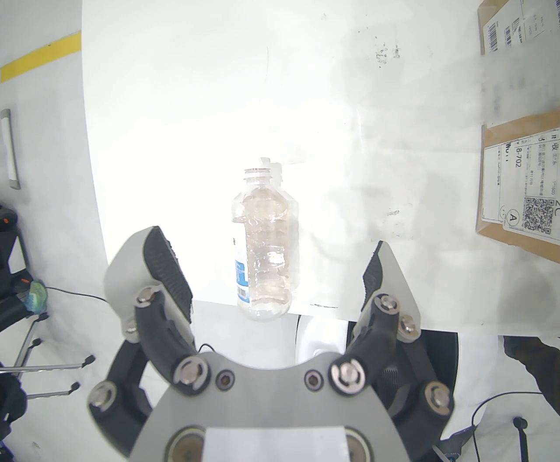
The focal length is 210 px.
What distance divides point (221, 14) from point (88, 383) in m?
2.32

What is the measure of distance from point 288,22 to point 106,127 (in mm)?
281

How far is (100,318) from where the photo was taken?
4.151ft

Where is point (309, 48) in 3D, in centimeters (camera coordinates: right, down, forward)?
(4.1, -19.9, 21.6)

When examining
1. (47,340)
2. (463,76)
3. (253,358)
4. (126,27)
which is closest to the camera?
(463,76)

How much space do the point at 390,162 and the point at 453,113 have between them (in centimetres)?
7.8

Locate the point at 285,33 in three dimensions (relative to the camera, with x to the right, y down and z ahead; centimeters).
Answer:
(1.4, -21.9, 21.7)

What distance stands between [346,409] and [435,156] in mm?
261

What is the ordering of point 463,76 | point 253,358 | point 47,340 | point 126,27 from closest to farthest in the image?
point 463,76 → point 126,27 → point 253,358 → point 47,340

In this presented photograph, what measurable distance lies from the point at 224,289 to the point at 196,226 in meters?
0.10

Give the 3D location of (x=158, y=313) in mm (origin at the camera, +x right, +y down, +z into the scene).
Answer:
(-46, 32, 83)

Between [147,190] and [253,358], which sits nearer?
[147,190]

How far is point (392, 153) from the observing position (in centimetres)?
22.4

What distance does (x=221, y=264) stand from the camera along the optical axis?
30.0 centimetres

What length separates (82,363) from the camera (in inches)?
52.92

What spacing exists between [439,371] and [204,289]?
0.72 meters

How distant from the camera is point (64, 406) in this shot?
5.362 feet

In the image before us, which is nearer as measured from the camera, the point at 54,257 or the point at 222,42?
the point at 222,42

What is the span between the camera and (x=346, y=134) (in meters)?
0.23

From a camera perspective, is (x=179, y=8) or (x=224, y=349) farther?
(x=224, y=349)

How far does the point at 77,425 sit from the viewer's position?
1661mm

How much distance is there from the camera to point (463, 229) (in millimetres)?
226

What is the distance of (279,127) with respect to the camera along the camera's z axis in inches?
9.53
